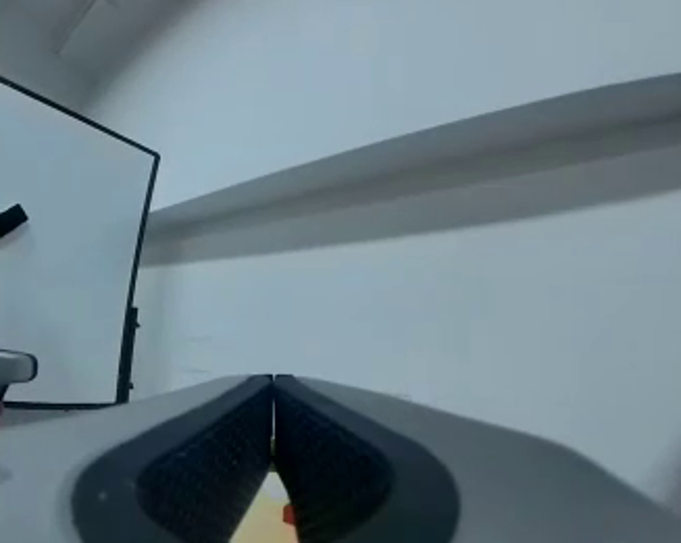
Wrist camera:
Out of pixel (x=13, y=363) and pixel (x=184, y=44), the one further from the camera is pixel (x=184, y=44).
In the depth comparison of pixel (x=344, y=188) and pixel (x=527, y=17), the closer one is pixel (x=527, y=17).
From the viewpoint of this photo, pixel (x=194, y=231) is forty-one inches away.
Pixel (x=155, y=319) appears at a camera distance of forty-one inches.
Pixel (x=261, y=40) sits thirty-four inches from the camera.
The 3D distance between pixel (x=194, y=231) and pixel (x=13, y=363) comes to thirty-seven inches.
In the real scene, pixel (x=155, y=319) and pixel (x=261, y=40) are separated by forty-three inches, point to point.
